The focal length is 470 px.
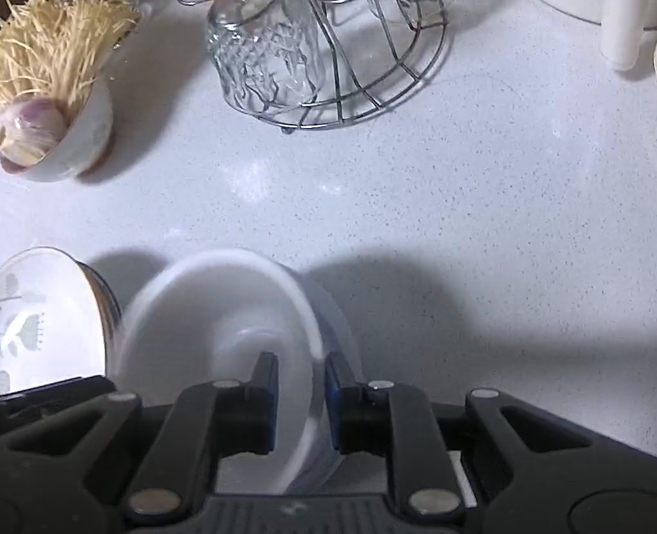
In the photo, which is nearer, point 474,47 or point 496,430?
point 496,430

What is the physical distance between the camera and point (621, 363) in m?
0.199

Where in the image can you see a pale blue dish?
[342, 341]

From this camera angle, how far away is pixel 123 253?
1.068ft

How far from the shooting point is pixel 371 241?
26.5 cm

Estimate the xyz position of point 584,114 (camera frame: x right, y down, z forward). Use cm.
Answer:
(15.5, -8.9, 24.5)

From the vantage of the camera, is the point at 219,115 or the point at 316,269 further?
the point at 219,115

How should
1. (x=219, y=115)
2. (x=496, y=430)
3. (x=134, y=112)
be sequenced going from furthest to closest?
(x=134, y=112) > (x=219, y=115) > (x=496, y=430)

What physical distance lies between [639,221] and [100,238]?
367 millimetres

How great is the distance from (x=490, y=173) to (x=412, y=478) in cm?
22.3

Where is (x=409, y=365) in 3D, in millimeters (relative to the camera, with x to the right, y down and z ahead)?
(41, 50, 236)

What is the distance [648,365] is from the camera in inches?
7.60

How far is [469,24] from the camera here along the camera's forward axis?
0.961 ft

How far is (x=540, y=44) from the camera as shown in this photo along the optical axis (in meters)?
0.270

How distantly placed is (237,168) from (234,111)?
0.053m

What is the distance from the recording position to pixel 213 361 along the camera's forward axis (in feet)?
0.657

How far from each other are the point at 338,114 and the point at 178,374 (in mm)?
187

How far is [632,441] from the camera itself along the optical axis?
0.184 m
